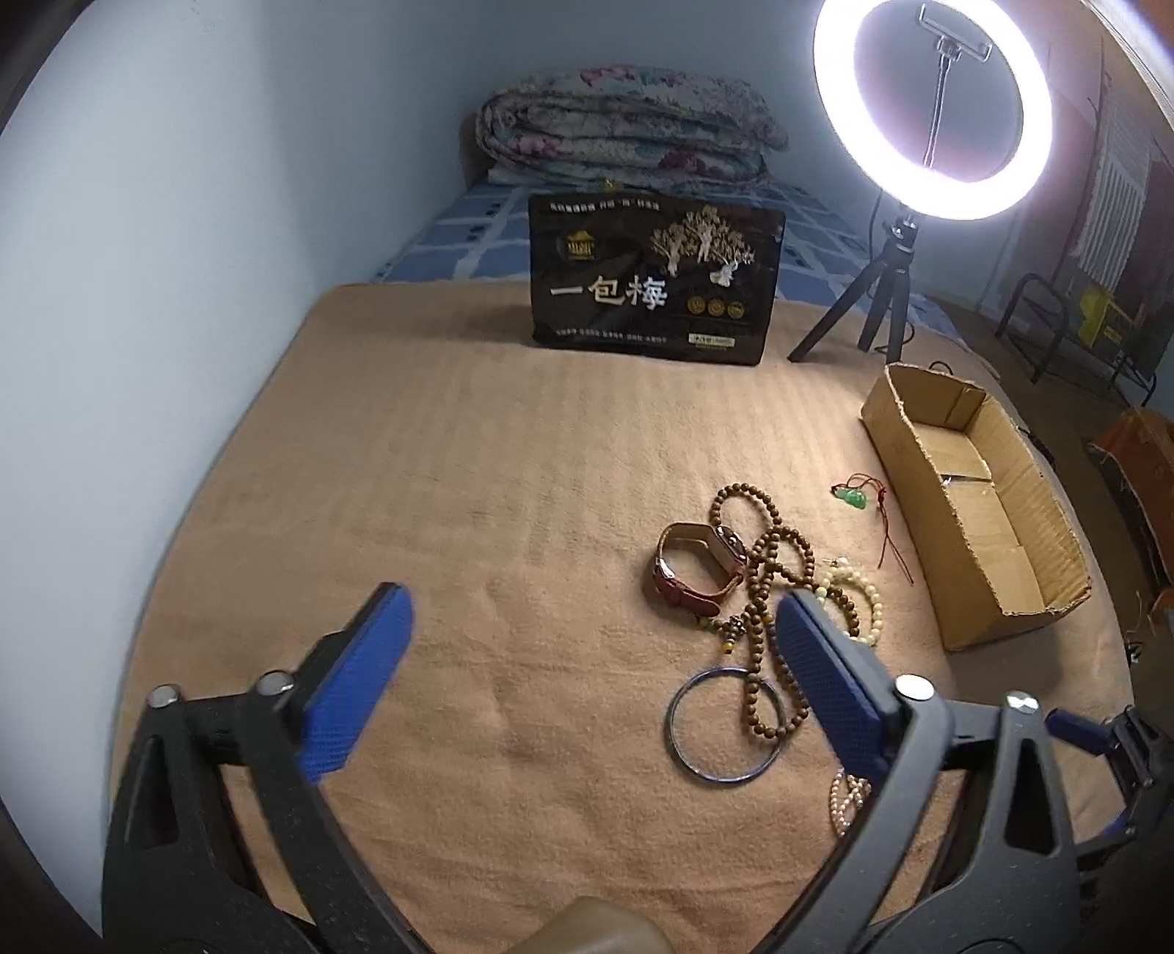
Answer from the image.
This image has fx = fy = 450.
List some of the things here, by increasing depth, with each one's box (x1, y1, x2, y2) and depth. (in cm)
- pearl bracelet: [829, 767, 871, 837], 17.2 cm
- brown wooden bead necklace: [699, 483, 860, 740], 25.5 cm
- pearl bracelet: [814, 557, 883, 647], 27.4 cm
- brown wristwatch: [652, 522, 747, 617], 28.0 cm
- black tripod: [788, 4, 992, 363], 34.6 cm
- black package: [529, 192, 785, 365], 40.3 cm

